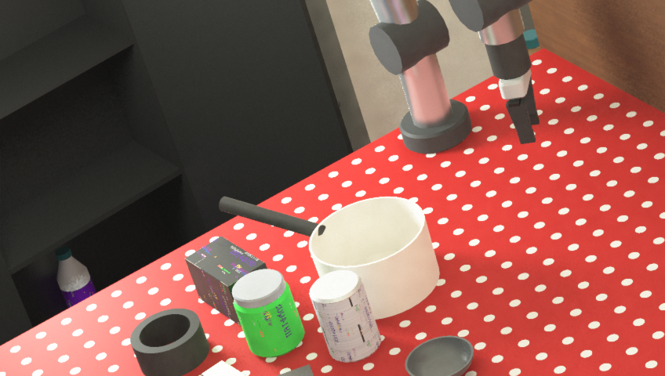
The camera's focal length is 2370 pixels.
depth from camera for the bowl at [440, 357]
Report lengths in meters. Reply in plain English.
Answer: The bowl at [440, 357] sits about 3.21 m away.
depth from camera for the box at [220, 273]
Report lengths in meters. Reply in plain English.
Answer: The box at [220, 273] sits about 3.40 m away.
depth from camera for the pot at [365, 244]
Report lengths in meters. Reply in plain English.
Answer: The pot at [365, 244] sits about 3.46 m away.
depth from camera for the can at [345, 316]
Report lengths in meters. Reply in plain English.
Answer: The can at [345, 316] sits about 3.22 m away.
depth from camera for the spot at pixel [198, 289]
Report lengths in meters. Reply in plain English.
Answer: The spot at pixel [198, 289] sits about 3.48 m away.
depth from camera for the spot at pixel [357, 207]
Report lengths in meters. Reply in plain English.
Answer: The spot at pixel [357, 207] sits about 3.43 m away.
